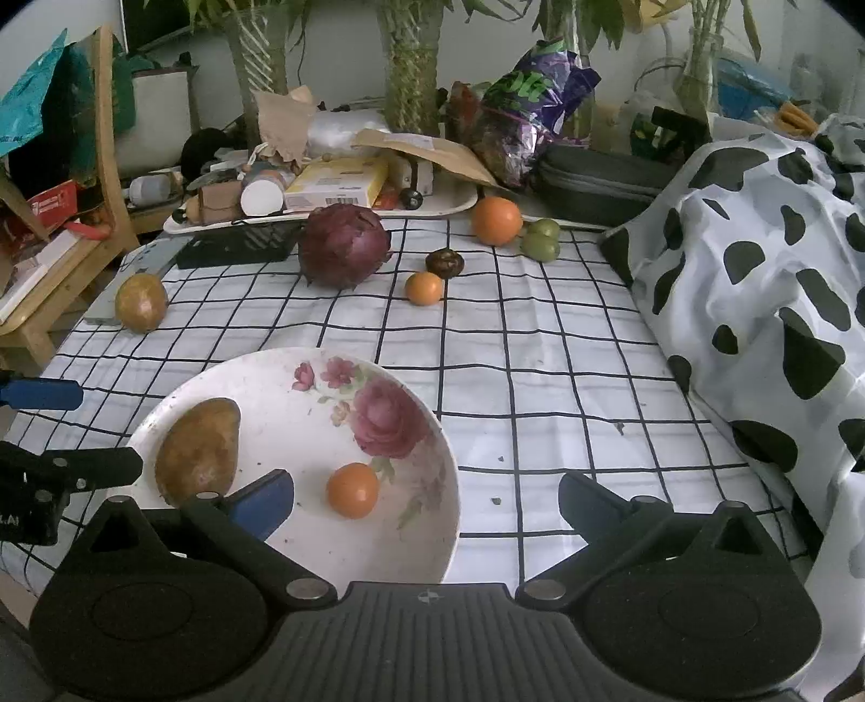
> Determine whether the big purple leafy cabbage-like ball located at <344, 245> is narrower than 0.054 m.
no
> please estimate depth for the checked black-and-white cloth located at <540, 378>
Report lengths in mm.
Seen from the camera, the checked black-and-white cloth located at <540, 378> lies at a depth of 273 mm.
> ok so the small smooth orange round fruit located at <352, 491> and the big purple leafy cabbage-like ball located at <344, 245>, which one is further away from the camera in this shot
Of the small smooth orange round fruit located at <352, 491> and the big purple leafy cabbage-like ball located at <344, 245>, the camera is farther from the big purple leafy cabbage-like ball.
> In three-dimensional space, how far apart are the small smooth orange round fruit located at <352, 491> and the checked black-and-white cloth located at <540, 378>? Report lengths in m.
The small smooth orange round fruit located at <352, 491> and the checked black-and-white cloth located at <540, 378> are 0.151 m apart.
